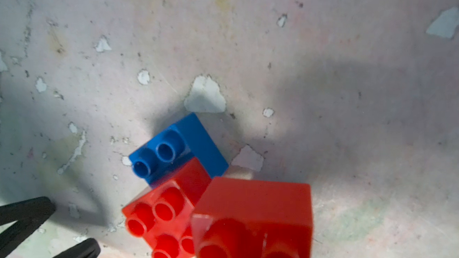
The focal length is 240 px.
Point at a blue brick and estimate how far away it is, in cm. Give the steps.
Pixel: (183, 141)
Endpoints: (147, 182), (212, 140)
Span in the image = sqrt((212 - 147)^2 + (182 - 140)^2) = 77 px
True span: about 3.5 cm
Depth = focal length * true span / span in the image = 240 * 3.5 / 77 = 10.9 cm
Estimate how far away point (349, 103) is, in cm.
10.2
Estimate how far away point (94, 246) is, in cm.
13.7
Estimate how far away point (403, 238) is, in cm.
11.9
